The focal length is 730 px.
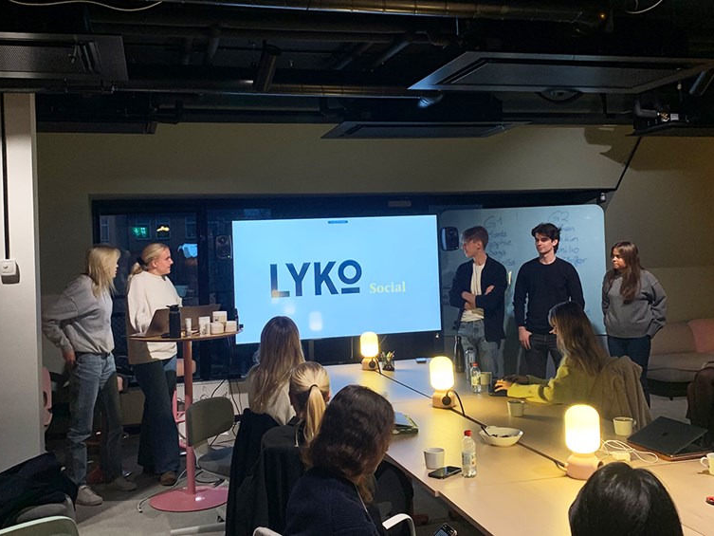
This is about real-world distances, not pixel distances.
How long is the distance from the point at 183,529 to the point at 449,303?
311 cm

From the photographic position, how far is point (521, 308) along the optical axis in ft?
18.7

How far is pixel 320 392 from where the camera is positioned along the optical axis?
2854mm

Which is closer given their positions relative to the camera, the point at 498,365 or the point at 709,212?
the point at 498,365

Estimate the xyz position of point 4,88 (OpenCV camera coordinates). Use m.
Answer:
(-1.75, -0.89, 3.64)

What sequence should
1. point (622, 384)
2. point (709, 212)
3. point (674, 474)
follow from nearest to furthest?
point (674, 474)
point (622, 384)
point (709, 212)

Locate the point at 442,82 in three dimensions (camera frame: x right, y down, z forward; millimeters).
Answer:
(420, -915, 3607)

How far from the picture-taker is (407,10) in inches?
130

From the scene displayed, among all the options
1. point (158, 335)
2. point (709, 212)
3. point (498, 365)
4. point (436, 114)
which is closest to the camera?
point (158, 335)

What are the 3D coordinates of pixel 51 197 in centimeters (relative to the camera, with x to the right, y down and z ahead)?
(-246, -57, 592)

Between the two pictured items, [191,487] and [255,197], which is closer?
[191,487]

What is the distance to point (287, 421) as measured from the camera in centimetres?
329

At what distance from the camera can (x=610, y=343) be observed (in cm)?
572

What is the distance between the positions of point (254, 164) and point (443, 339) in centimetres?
239

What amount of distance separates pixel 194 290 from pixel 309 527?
4.82 meters

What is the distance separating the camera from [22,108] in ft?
12.5

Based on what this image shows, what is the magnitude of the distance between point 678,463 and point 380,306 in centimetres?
421

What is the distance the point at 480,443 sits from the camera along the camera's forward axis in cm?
304

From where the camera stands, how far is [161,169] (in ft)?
20.0

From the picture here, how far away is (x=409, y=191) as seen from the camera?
6690mm

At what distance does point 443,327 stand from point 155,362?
114 inches

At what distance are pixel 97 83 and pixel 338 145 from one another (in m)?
2.74

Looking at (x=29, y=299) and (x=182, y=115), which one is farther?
(x=182, y=115)
